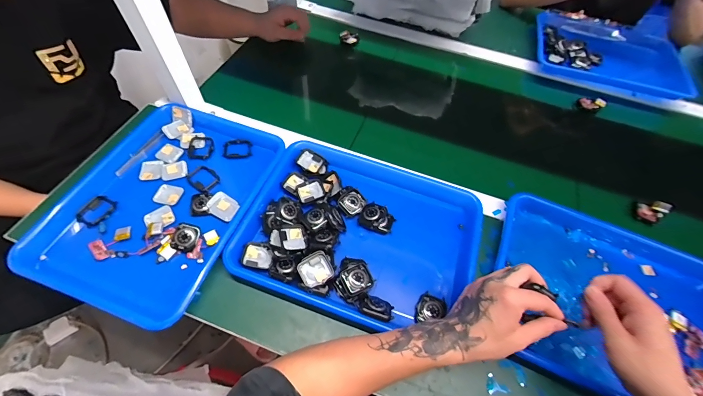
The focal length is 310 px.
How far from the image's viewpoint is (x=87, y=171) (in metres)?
0.49

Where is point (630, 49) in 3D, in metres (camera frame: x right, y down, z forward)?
(0.684, -0.362, 0.758)

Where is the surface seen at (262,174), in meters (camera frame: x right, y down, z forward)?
(-0.146, -0.039, 0.507)

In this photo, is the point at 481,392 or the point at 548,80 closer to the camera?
the point at 481,392

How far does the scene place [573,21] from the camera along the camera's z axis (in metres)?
0.80

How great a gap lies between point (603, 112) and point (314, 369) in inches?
30.59

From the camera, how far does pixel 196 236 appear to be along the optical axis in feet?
1.45

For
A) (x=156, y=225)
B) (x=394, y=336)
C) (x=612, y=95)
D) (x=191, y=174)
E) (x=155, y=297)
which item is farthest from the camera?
(x=612, y=95)

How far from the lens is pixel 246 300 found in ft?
1.37

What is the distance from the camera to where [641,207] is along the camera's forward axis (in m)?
0.52

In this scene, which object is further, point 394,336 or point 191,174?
point 191,174

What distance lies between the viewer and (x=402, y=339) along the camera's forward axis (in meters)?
0.34

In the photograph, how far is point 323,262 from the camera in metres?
0.42

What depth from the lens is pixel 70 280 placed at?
390 millimetres

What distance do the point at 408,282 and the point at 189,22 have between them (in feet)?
2.31

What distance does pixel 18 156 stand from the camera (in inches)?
23.10

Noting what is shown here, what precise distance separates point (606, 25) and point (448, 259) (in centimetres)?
83.1

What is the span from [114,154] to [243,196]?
22.4 centimetres

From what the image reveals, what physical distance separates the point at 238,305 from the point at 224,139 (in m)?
0.28

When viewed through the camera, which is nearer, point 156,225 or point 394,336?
point 394,336

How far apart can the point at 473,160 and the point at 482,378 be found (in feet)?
1.37

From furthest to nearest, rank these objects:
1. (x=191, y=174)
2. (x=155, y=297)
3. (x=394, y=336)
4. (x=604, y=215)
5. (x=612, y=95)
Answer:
(x=612, y=95) → (x=604, y=215) → (x=191, y=174) → (x=155, y=297) → (x=394, y=336)

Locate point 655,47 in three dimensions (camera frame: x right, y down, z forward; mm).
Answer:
(751, -370, 764)
